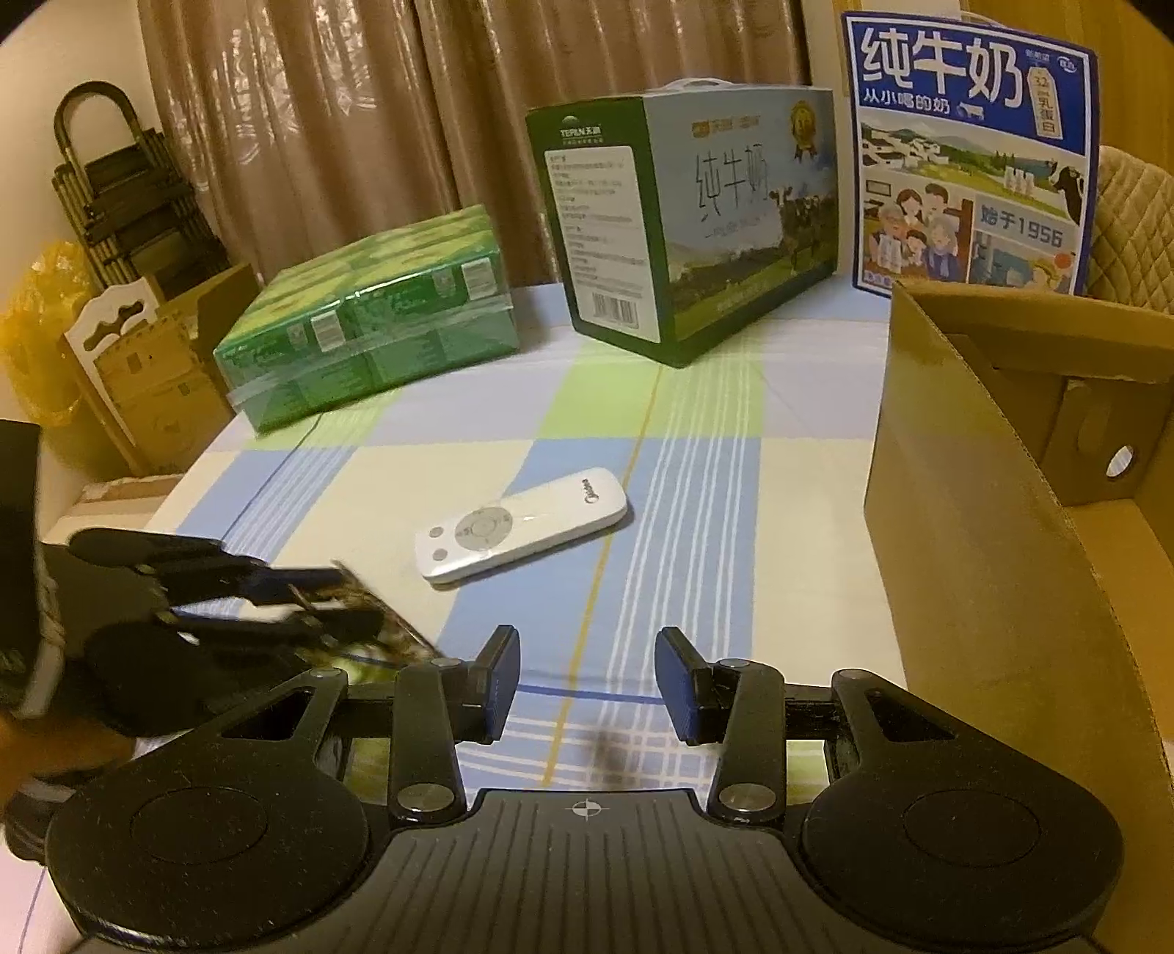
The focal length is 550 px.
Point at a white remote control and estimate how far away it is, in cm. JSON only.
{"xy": [540, 518], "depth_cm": 28.6}
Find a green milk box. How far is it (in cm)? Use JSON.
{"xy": [690, 197], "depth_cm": 32.4}
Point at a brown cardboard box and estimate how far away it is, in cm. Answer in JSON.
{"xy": [1029, 574], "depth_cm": 9.9}
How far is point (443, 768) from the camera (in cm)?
6.2
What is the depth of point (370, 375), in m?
0.434
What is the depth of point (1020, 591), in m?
0.103
